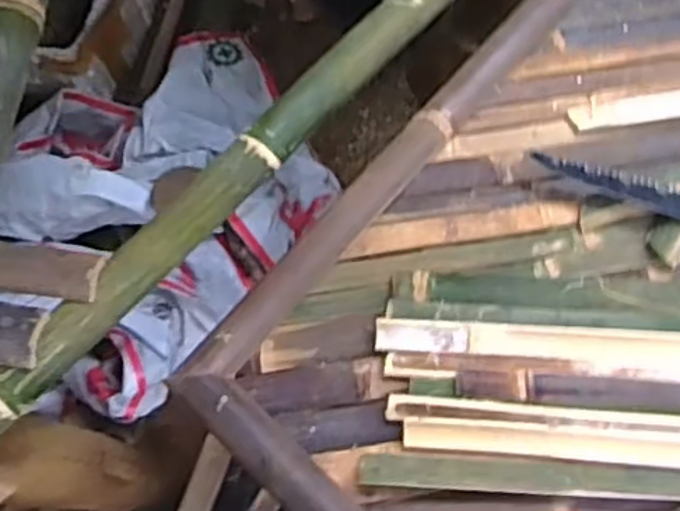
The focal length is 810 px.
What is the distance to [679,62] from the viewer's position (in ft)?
3.065

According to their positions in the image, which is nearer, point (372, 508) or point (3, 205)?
point (372, 508)

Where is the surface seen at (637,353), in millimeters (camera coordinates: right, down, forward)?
(308, 101, 798)

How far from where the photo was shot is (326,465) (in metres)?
0.820

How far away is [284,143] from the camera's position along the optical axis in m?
0.898

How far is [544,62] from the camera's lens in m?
0.960

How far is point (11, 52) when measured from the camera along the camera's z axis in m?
0.995

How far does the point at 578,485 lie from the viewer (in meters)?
0.766

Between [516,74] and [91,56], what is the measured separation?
942 millimetres

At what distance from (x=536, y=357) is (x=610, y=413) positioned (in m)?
0.095

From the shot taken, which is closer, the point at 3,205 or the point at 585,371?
the point at 585,371

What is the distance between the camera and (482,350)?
83.4cm

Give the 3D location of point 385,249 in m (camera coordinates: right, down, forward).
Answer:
(0.055, -0.006, 0.907)

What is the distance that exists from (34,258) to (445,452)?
1.473ft

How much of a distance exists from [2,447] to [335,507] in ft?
1.472

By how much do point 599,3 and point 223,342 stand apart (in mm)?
612

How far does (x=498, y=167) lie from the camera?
922mm

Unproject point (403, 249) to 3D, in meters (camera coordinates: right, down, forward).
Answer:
(0.075, -0.006, 0.906)

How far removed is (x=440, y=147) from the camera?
0.925 meters

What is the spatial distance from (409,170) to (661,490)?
434 millimetres
